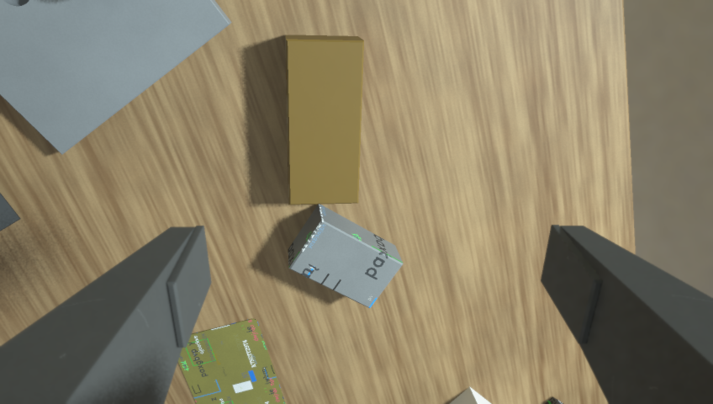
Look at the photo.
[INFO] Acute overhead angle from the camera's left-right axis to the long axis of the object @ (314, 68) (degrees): 88 deg
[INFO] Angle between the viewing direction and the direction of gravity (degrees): 24 deg
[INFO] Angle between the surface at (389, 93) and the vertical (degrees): 90 deg
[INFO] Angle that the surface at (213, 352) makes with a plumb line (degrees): 90 deg
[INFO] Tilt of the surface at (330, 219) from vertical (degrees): 0 deg
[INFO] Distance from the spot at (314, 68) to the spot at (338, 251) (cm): 10 centimeters
